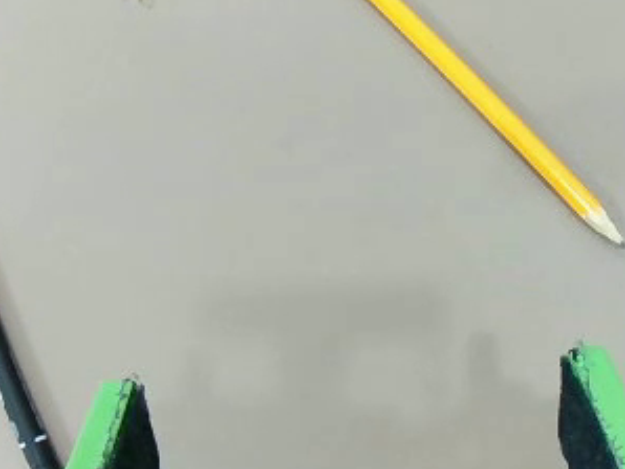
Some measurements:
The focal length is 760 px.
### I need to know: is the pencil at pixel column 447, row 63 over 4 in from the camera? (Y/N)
Y

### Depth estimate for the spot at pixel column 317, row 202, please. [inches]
10.0 in

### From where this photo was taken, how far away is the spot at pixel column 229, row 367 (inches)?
10.2 in

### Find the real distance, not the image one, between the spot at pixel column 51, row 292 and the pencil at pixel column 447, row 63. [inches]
6.5 in

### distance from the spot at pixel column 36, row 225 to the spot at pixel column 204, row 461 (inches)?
4.2 in

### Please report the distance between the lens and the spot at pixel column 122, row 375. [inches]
10.4 in

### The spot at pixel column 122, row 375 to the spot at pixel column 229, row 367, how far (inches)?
1.6 in

